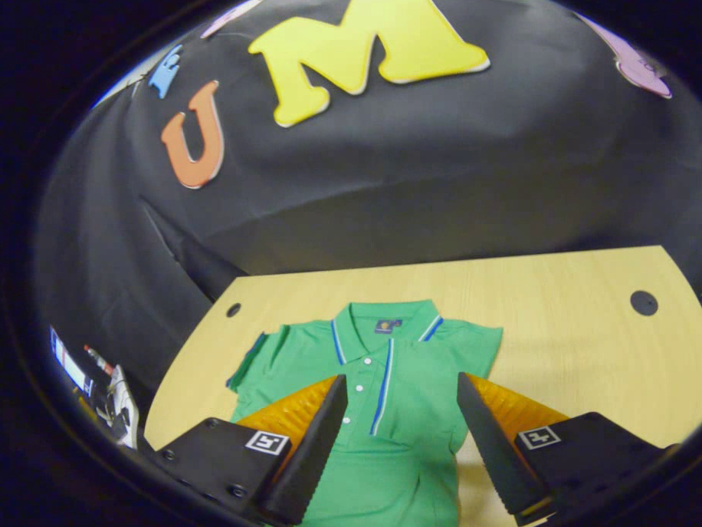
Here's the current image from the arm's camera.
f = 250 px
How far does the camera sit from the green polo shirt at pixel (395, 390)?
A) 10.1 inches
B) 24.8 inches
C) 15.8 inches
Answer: A)
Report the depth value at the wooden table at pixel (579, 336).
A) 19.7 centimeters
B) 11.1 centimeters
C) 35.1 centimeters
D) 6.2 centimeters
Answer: A)
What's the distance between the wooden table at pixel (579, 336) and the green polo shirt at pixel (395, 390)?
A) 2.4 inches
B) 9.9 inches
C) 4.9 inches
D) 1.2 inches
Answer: B)
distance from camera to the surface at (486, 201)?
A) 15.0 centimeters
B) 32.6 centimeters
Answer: B)
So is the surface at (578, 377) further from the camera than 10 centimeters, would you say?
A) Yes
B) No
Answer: A)
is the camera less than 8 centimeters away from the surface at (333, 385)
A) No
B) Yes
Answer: A)
